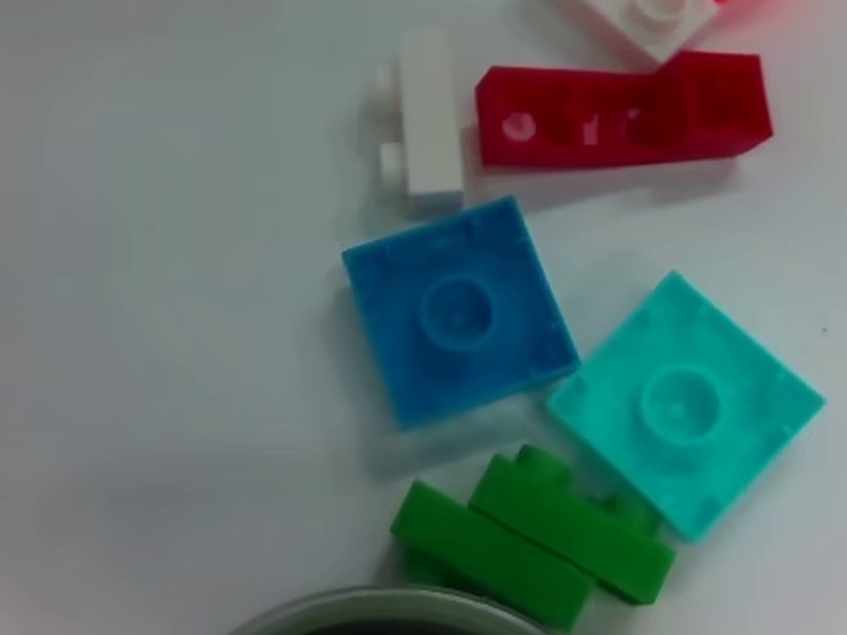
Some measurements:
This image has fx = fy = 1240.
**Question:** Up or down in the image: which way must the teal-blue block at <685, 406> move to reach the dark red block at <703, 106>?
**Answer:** up

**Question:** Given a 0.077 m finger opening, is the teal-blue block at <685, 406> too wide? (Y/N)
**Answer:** N

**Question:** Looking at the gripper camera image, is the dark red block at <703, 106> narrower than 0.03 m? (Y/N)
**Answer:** Y

